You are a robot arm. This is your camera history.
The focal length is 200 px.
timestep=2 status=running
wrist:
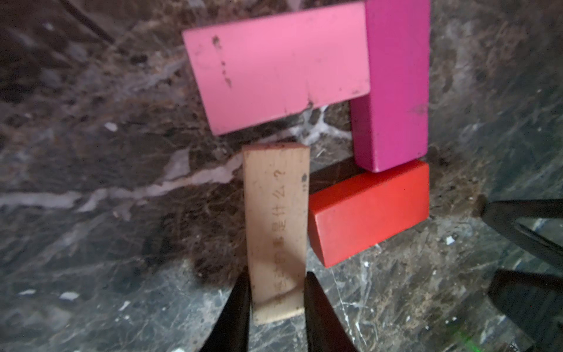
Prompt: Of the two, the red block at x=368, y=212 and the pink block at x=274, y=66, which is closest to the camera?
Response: the pink block

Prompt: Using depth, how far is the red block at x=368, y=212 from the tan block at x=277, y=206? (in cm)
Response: 4.4 cm

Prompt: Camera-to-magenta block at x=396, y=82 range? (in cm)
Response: 7.7 cm

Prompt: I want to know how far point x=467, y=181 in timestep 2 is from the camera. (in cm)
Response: 12.5 cm

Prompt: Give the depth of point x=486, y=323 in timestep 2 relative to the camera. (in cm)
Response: 17.8 cm

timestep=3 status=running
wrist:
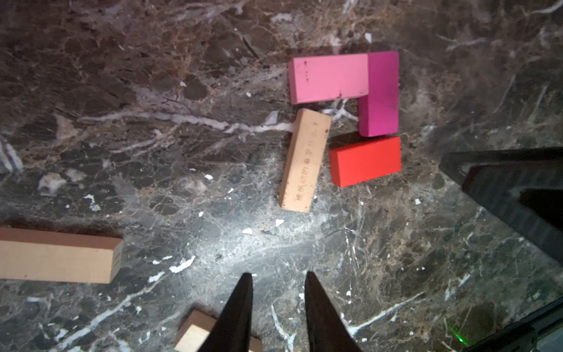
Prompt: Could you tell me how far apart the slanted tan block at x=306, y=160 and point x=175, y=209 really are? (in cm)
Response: 10.8 cm

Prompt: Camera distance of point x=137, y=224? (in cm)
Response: 14.8 cm

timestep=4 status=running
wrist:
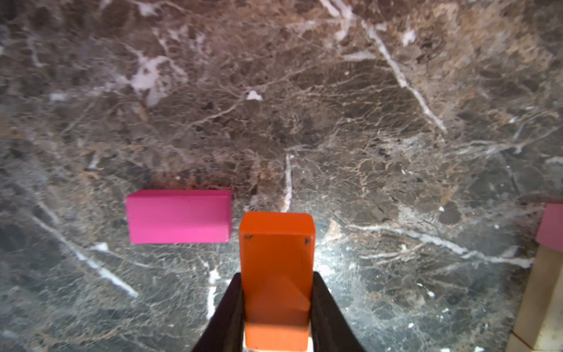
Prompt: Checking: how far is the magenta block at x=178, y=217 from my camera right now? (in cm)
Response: 11.9 cm

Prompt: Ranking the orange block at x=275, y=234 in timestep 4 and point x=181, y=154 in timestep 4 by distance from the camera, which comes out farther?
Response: point x=181, y=154 in timestep 4

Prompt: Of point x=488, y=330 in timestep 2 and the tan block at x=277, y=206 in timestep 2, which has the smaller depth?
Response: the tan block at x=277, y=206 in timestep 2

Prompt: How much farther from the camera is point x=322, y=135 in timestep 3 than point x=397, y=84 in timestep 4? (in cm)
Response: 2.9 cm

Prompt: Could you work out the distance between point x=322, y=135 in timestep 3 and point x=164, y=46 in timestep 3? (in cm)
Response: 12.5 cm

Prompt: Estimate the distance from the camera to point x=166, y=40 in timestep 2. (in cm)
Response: 6.7 cm

